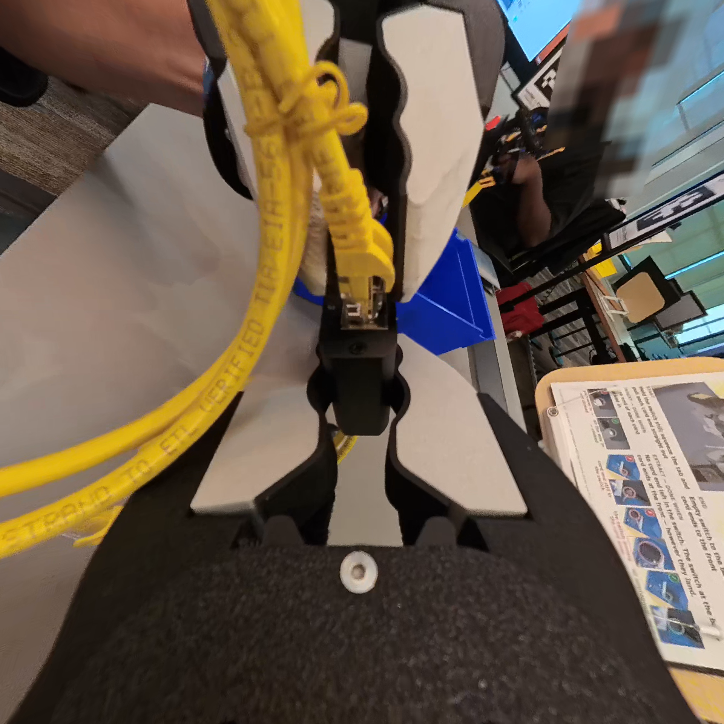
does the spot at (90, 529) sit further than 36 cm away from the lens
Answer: no
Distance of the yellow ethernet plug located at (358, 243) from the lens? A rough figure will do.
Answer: 6 cm
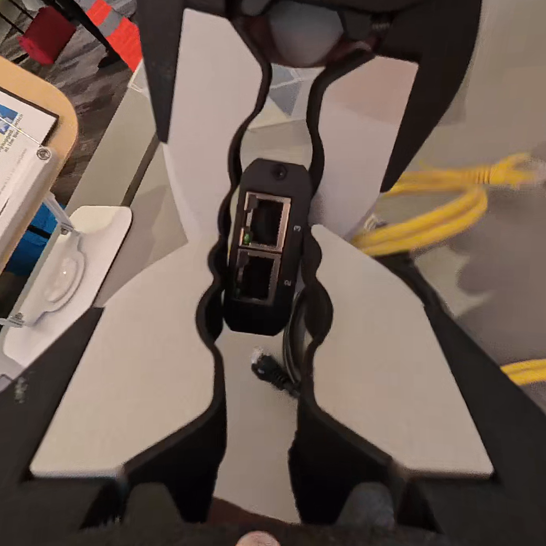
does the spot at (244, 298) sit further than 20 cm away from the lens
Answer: no
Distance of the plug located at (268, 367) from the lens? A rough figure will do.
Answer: 30 cm
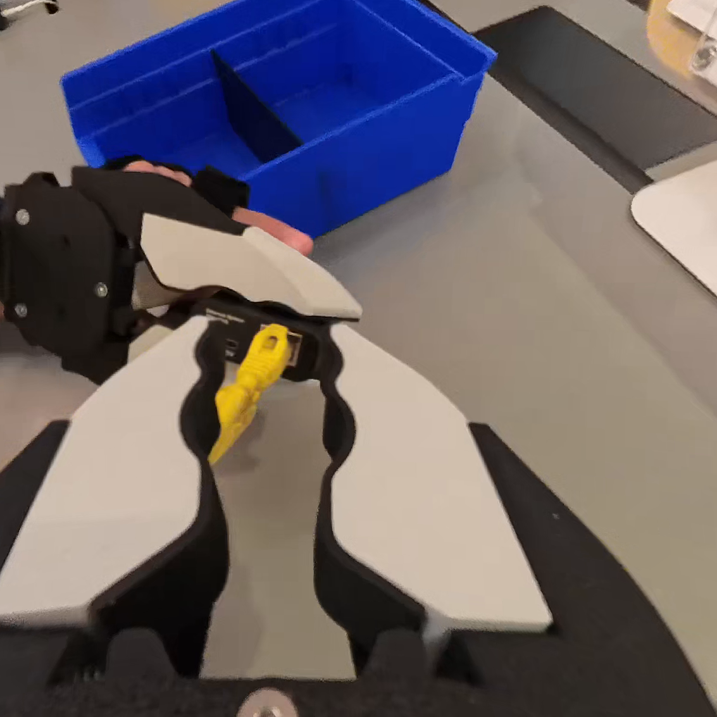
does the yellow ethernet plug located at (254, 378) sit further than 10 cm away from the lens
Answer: yes
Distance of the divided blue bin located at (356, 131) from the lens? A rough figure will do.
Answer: 36 cm
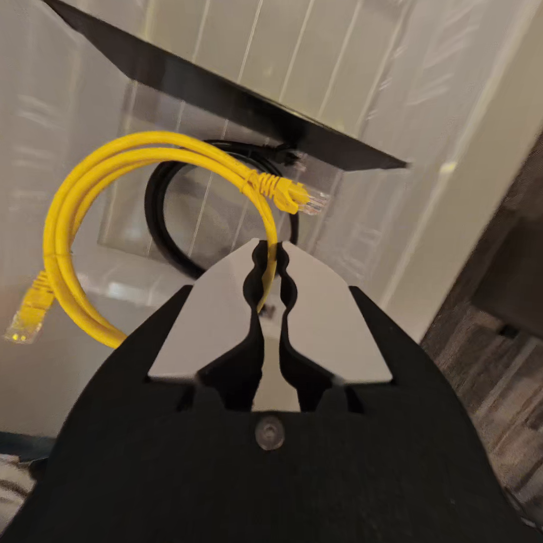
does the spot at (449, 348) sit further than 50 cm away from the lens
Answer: yes
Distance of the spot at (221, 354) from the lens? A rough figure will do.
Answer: 7 cm
